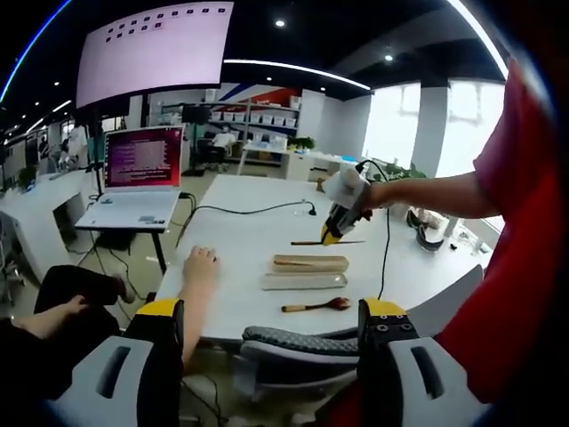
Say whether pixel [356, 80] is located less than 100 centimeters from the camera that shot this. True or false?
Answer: False
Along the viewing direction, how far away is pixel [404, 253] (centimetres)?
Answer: Approximately 68 centimeters
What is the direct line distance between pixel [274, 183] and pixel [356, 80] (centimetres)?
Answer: Approximately 430 centimeters
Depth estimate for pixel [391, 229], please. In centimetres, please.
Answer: Approximately 88 centimeters
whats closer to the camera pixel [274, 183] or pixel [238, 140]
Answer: Pixel [274, 183]
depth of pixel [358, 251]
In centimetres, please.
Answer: Approximately 65 centimeters
